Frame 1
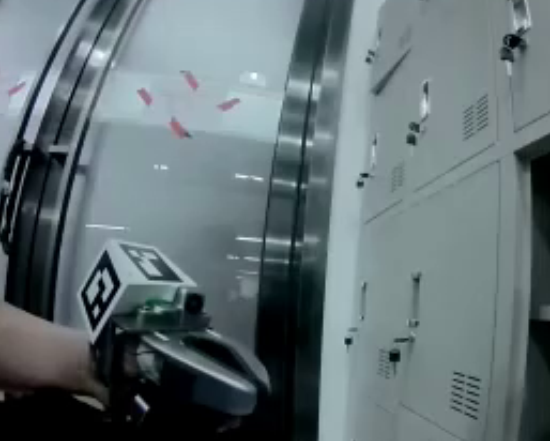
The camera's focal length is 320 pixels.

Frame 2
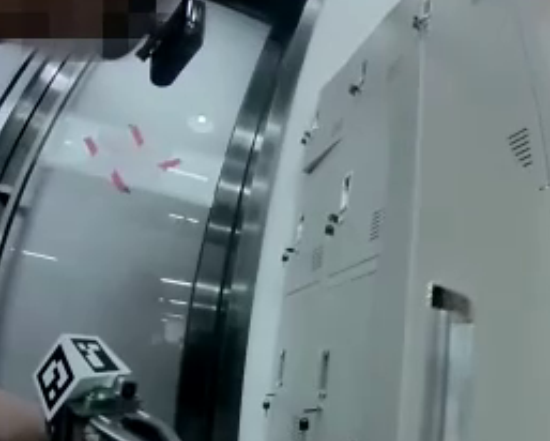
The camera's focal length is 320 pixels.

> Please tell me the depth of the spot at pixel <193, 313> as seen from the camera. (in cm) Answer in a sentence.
It's about 113.4 centimetres away.
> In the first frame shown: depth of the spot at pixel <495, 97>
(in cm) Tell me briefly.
43.9 centimetres, roughly.
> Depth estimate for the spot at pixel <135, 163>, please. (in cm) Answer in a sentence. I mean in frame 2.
That's 131.3 centimetres.
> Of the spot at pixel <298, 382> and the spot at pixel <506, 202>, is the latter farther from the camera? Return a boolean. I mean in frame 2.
False
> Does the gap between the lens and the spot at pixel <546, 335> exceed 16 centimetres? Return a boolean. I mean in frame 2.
True
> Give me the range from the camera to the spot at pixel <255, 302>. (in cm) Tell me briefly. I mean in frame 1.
Looks like 108.4 centimetres.
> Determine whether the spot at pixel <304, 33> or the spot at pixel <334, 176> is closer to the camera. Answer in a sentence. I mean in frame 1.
Pretty sure it's the spot at pixel <334, 176>.
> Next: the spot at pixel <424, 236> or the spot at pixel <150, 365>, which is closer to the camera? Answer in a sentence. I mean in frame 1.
The spot at pixel <150, 365> is in front.
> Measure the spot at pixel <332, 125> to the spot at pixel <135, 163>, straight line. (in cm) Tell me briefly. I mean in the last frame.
Close to 75.5 centimetres.
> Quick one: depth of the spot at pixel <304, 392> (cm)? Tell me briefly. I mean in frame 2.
Maybe 71.1 centimetres.
